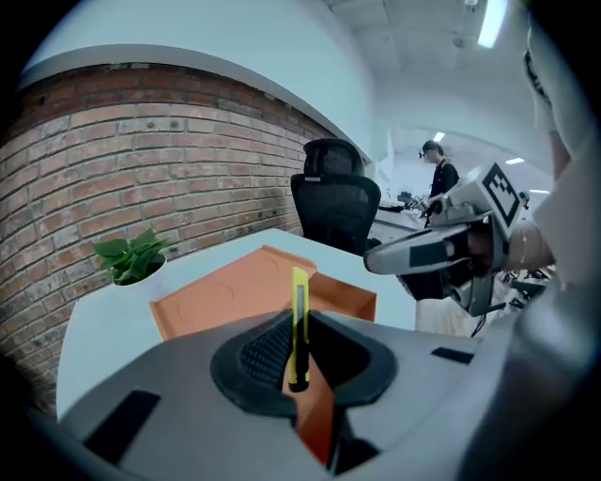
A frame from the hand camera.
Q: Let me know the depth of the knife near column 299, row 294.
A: About 0.115 meters.
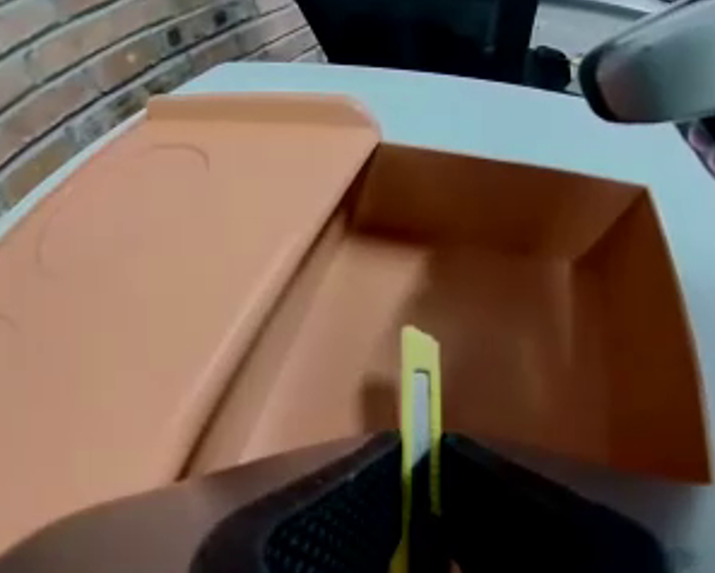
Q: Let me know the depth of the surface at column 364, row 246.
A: About 0.193 meters.
